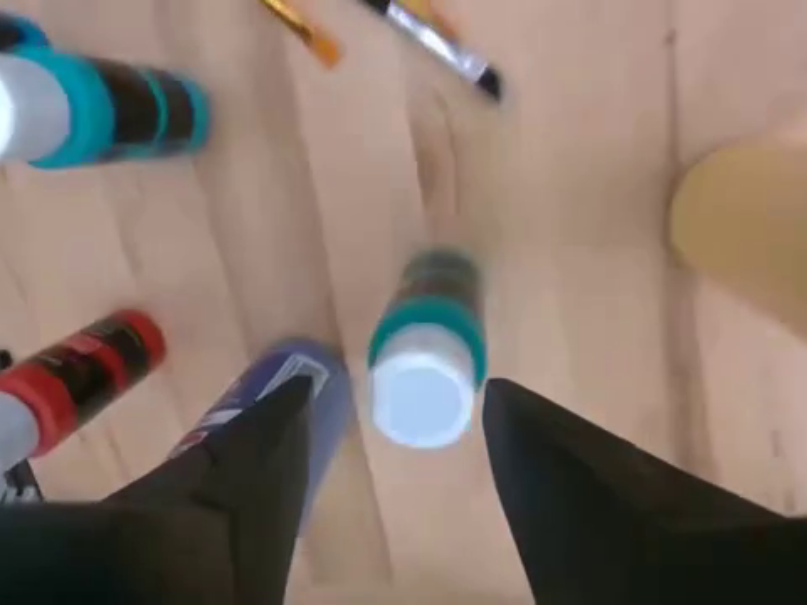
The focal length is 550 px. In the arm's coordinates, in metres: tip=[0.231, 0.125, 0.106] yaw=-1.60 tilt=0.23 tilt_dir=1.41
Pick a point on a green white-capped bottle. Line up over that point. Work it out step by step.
Green white-capped bottle: pixel (424, 343)
Going straight down, the gripper lands at: (427, 348)
Error right in the image ≈ -0.001 m
Error up in the image ≈ 0.001 m
Image right, in the arm's axes = (cos(yaw), sin(yaw)) = (cos(-1.60), sin(-1.60)) = (-0.029, -1.000)
Image up, in the arm's axes = (-sin(yaw), cos(yaw)) = (1.000, -0.029)
Move = error right × image right + error up × image up = -0.001 × (-0.029, -1.000) + 0.001 × (1.000, -0.029) = (0.001, 0.001) m
New position = tip + move = (0.231, 0.125) + (0.001, 0.001) = (0.232, 0.126) m
Distance to move = √(0.001² + 0.001²) = 0.001 m
Lined up before the move (within 0.02 m)? 0.001 < 0.02, so yes
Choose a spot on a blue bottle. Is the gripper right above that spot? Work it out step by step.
Blue bottle: pixel (330, 410)
Going straight down, the gripper lands at: (427, 348)
Error right in the image ≈ -0.042 m
Error up in the image ≈ -0.055 m
Image right, in the arm's axes = (cos(yaw), sin(yaw)) = (cos(-1.60), sin(-1.60)) = (-0.029, -1.000)
Image up, in the arm's axes = (-sin(yaw), cos(yaw)) = (1.000, -0.029)
Move = error right × image right + error up × image up = -0.042 × (-0.029, -1.000) + (-0.055) × (1.000, -0.029) = (-0.054, 0.044) m
New position = tip + move = (0.231, 0.125) + (-0.054, 0.044) = (0.177, 0.169) m
Distance to move = √((-0.054)² + 0.044²) = 0.070 m
Lined up (within 0.02 m)? 0.070 ≥ 0.02, so no
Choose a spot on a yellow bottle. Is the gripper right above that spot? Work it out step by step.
Yellow bottle: pixel (784, 236)
Going straight down, the gripper lands at: (427, 348)
Error right in the image ≈ 0.083 m
Error up in the image ≈ 0.027 m
Image right, in the arm's axes = (cos(yaw), sin(yaw)) = (cos(-1.60), sin(-1.60)) = (-0.029, -1.000)
Image up, in the arm's axes = (-sin(yaw), cos(yaw)) = (1.000, -0.029)
Move = error right × image right + error up × image up = 0.083 × (-0.029, -1.000) + 0.027 × (1.000, -0.029) = (0.025, -0.084) m
New position = tip + move = (0.231, 0.125) + (0.025, -0.084) = (0.256, 0.041) m
Distance to move = √(0.025² + (-0.084)²) = 0.088 m
Lined up (within 0.02 m)? 0.088 ≥ 0.02, so no
